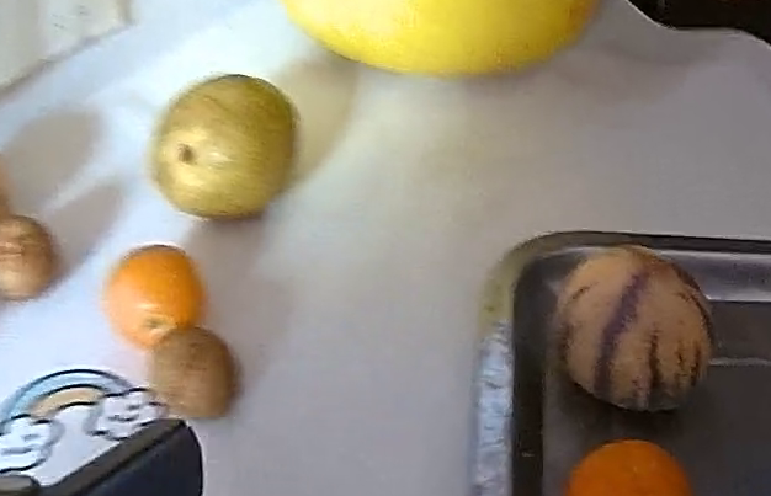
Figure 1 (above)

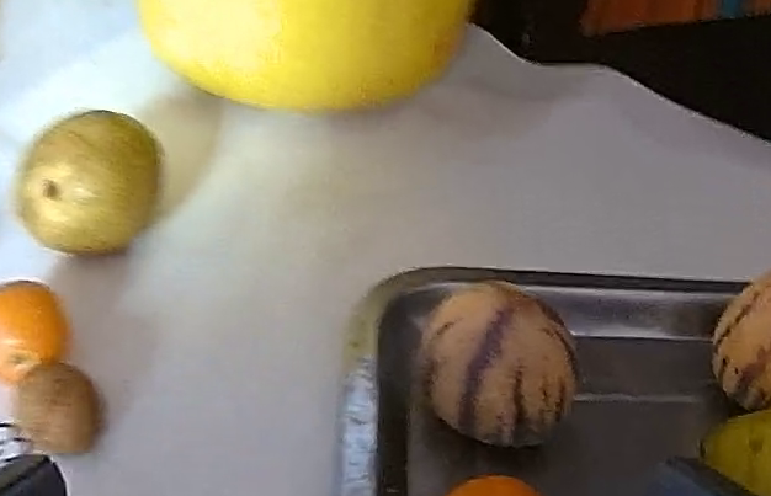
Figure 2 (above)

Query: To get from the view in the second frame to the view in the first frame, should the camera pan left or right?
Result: Left
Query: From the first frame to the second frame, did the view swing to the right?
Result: Yes
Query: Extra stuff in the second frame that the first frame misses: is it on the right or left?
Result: Right
